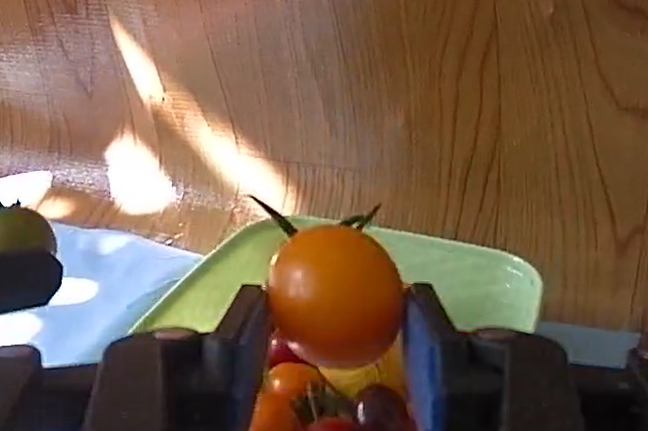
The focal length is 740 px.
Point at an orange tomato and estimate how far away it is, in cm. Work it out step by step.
Pixel: (335, 294)
Edges: (335, 224), (335, 367)
Span in the image = 367 - 224 = 143 px
True span ≈ 2.8 cm
Distance from the camera = focal length · true span / span in the image = 740 · 2.8 / 143 = 14.5 cm
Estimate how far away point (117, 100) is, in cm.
53.8
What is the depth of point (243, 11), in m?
0.439
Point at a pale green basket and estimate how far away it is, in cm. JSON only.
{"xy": [484, 289], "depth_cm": 38.5}
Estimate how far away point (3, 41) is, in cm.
56.5
